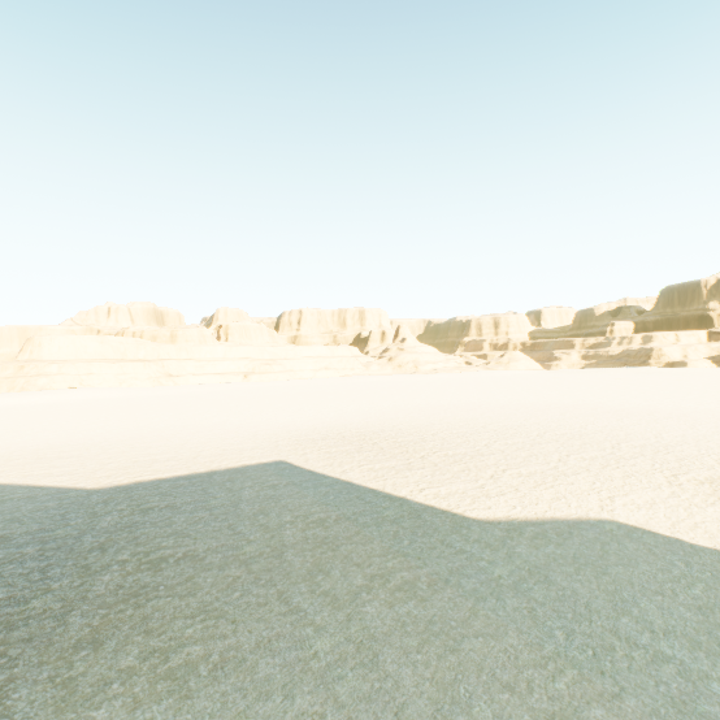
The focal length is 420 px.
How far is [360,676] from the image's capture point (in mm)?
5112

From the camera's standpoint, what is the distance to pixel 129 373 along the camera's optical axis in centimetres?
7313

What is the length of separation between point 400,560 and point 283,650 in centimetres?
314

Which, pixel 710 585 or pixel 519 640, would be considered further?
pixel 710 585

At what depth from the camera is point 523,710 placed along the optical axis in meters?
4.51

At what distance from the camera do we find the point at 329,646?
18.7 ft

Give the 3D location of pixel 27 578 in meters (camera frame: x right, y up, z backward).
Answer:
(-6.47, -4.31, -7.94)

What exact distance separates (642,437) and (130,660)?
71.1ft

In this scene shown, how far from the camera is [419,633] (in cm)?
591

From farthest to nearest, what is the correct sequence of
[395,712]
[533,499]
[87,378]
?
1. [87,378]
2. [533,499]
3. [395,712]

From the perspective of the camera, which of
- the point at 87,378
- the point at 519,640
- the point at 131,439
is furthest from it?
the point at 87,378

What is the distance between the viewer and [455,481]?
13393mm

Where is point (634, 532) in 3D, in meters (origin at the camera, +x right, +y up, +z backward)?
(6.21, -3.93, -9.10)

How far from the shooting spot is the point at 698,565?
7546 mm

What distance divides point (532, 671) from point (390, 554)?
3.70 m

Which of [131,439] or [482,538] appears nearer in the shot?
[482,538]

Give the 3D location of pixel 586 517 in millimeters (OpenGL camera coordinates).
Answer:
(5614, -3955, -10009)

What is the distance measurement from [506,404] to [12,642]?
3331 centimetres

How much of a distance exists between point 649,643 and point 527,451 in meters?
12.2

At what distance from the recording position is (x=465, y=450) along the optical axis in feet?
58.8

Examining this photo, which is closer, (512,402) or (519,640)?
(519,640)

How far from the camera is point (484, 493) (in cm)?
1213

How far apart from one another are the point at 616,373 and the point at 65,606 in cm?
8859
